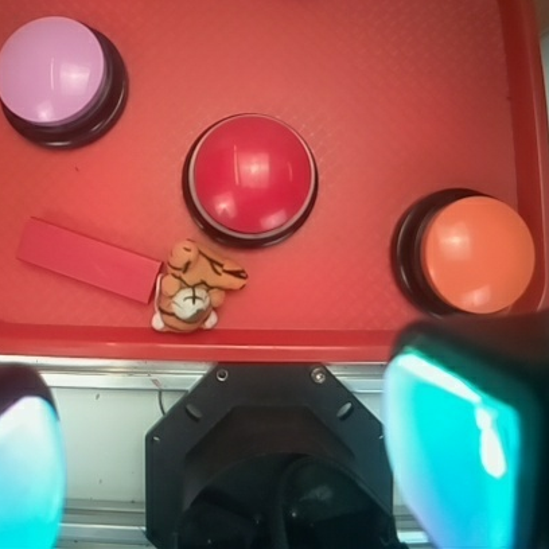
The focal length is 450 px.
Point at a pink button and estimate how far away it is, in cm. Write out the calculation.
Pixel: (51, 65)
Edges: (1, 96), (99, 47)
Size in the image = √((99 − 1)² + (96 − 47)²) = 110 px
Real size ≈ 6.8 cm
Depth = focal length × real size ÷ size in the image = 450 × 6.8 ÷ 110 = 27.8 cm
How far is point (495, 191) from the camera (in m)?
0.296
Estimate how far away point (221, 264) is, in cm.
27.1
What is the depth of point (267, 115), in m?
0.299
